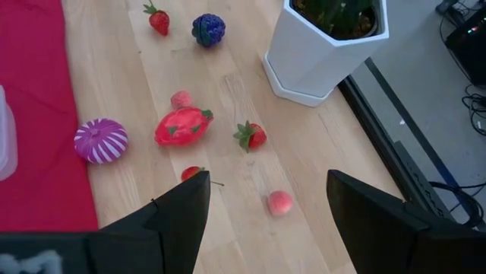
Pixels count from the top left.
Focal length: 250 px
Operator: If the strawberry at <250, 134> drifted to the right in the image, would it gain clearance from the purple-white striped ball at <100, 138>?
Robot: yes
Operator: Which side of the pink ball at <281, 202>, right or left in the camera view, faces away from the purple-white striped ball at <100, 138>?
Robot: right
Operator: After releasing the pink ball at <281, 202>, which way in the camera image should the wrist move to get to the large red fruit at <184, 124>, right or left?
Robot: left
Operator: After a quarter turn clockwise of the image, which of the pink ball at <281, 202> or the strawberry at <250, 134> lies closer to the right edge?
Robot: the strawberry
